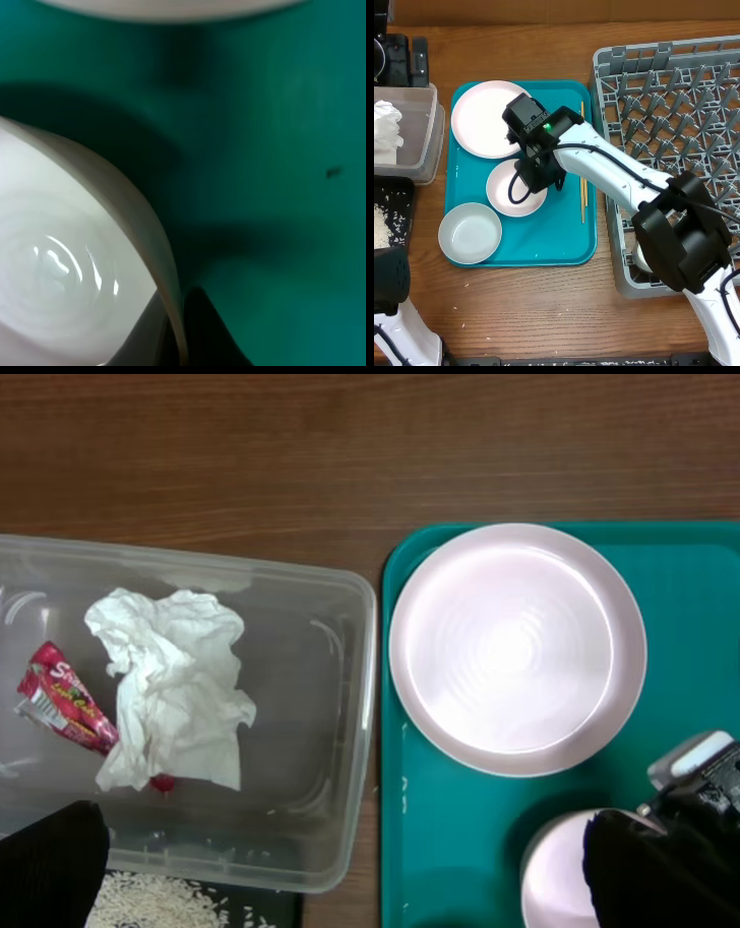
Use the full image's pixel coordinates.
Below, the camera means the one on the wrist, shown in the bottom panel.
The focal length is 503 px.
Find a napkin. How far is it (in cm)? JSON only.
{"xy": [170, 688], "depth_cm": 32.7}
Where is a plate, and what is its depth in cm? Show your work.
Location: (516, 648)
Edge pixels: (389, 651), (646, 651)
Apparent size = 646 − 389 = 257 px
Actual size ≈ 18.8 cm
Distance from the camera = focal length × actual size / apparent size = 503 × 18.8 / 257 = 36.8 cm
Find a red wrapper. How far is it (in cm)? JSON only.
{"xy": [67, 700], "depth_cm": 35.1}
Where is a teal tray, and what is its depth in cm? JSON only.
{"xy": [694, 561], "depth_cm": 38.7}
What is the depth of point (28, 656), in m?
0.394
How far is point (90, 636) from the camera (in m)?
0.395
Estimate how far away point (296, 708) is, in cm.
38.6
